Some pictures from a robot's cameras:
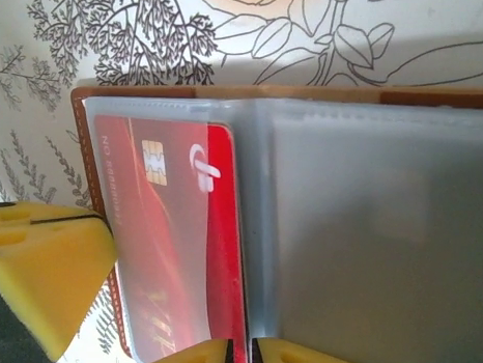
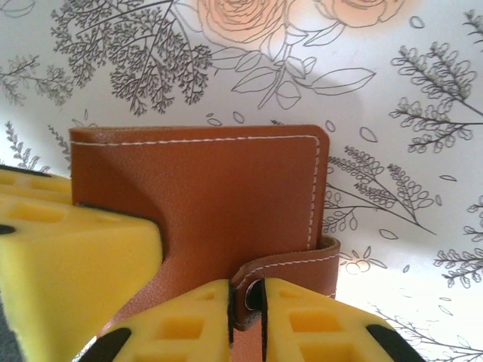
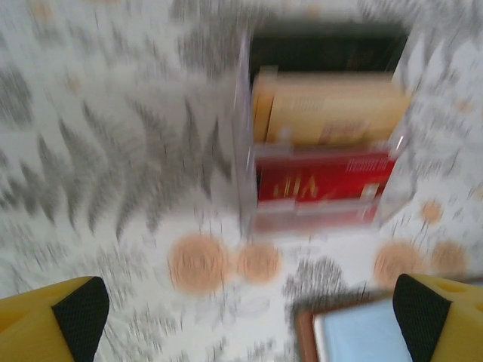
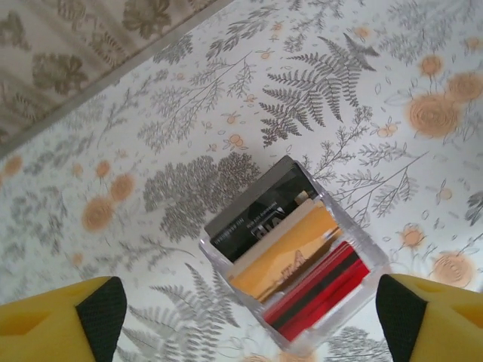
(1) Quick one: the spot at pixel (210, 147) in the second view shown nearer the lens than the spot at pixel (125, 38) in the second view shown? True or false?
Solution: True.
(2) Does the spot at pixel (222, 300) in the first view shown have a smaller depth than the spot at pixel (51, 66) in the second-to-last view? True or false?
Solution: True.
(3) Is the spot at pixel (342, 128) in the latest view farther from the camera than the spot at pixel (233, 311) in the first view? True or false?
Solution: True.
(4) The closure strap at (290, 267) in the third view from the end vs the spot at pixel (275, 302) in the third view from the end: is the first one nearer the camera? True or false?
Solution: False.
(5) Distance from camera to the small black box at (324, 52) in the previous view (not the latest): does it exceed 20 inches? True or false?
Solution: False.
